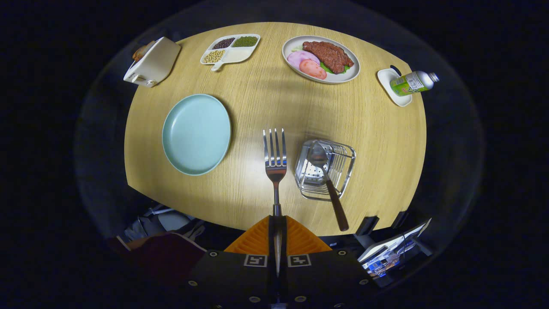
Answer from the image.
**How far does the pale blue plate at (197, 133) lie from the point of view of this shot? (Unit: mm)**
around 294 millimetres

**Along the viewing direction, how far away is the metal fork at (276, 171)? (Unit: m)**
around 0.156 metres

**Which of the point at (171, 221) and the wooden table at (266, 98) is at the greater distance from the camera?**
the point at (171, 221)

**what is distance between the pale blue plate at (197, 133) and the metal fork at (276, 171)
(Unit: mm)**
around 253 millimetres

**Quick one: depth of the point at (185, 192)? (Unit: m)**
around 0.326 metres

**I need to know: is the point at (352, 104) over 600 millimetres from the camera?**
nope

